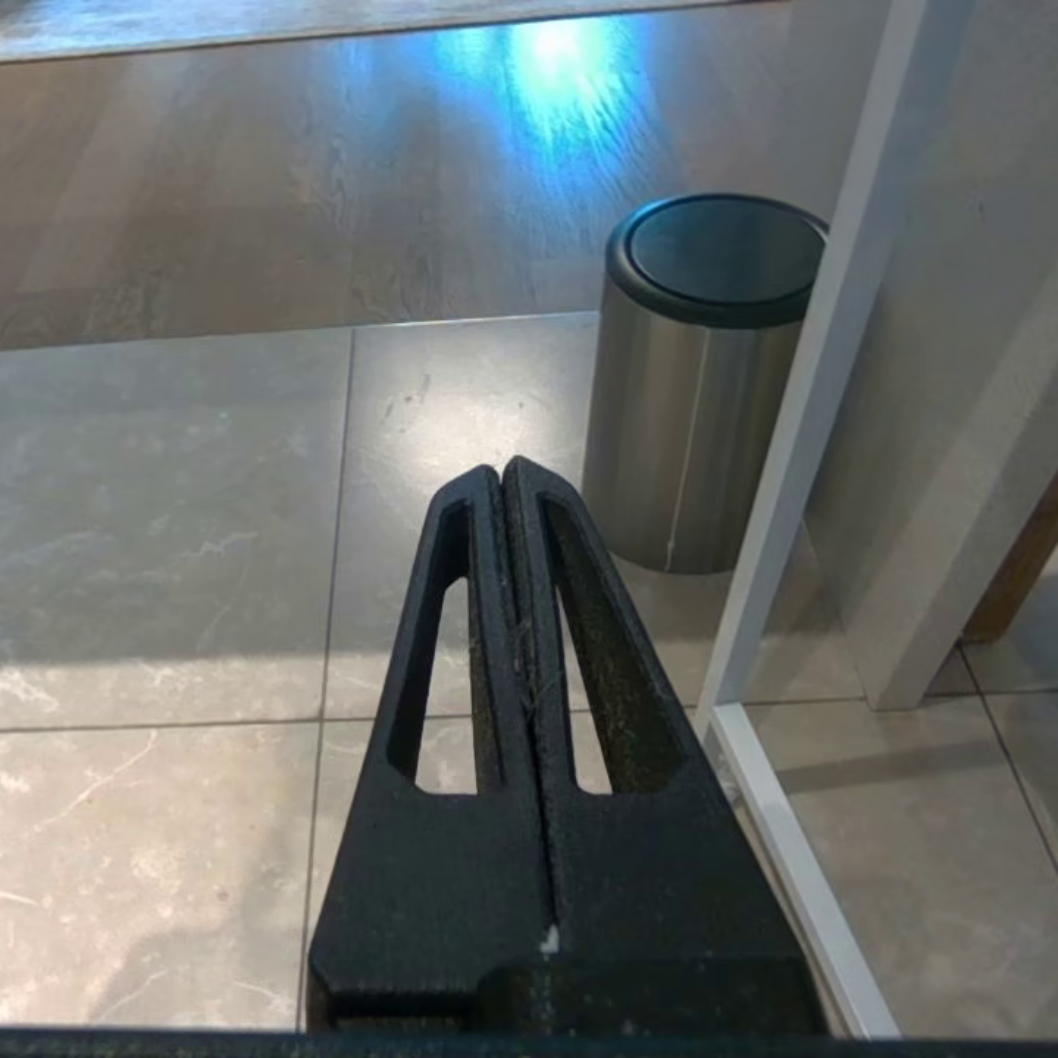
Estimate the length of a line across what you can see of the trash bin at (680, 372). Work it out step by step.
True span ~ 35.4 cm
Edges: (628, 558), (730, 195)
Span in the image = sqrt((730 - 628)**2 + (558 - 195)**2) = 377 px
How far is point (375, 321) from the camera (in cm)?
125.3
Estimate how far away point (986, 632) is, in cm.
85.5
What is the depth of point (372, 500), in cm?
103.6
